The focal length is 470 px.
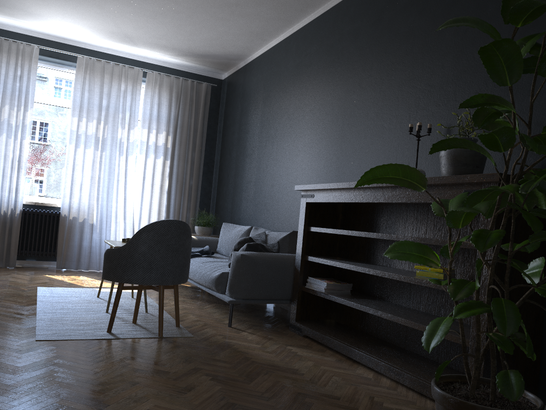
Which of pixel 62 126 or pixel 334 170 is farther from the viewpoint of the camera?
pixel 62 126

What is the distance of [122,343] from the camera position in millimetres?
3014

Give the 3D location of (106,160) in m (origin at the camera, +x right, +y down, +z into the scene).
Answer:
(-2.22, -0.69, 6.31)

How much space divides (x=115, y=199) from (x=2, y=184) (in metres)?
1.32

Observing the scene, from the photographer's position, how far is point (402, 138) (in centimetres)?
345

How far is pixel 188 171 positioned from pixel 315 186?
3570 mm

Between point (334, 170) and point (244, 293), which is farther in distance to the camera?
point (334, 170)

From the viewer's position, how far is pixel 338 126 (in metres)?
4.21

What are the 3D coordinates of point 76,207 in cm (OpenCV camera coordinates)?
(-256, -6, 616)

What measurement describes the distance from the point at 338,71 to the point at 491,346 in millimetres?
3137

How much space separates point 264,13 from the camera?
4.90m

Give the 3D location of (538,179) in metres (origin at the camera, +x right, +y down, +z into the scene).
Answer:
(0.99, -0.12, 1.76)

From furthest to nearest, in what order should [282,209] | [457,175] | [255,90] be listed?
[255,90] > [282,209] > [457,175]

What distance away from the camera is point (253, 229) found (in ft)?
16.1

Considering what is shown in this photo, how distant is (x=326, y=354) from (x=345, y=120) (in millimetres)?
2018

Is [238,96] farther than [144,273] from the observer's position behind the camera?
Yes

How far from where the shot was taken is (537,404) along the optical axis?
1700 mm

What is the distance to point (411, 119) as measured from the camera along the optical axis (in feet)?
11.1

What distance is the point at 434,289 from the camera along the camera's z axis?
2.98 metres

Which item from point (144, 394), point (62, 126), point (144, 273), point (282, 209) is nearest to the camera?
point (144, 394)

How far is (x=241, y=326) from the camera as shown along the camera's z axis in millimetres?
3792

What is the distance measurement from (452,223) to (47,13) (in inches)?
215

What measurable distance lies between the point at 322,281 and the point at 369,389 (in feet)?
3.59
